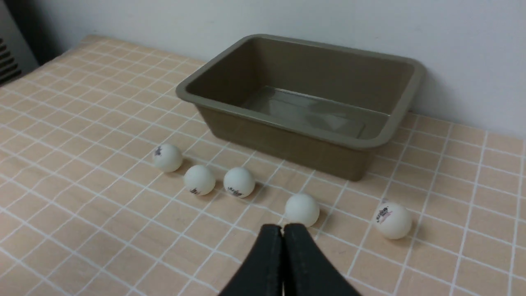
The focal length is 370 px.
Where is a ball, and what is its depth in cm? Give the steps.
Location: (302, 206)
Endpoints: (286, 203), (319, 214)
Size in pixels = sqrt((319 - 286)^2 + (214 - 203)^2) = 35 px
True size ≈ 4.0 cm
Distance from the camera = focal length * true size / size in pixels = 370 * 4.0 / 35 = 42.3 cm
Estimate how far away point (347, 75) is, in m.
0.609
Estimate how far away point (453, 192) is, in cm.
46.7
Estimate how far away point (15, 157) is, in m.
0.596
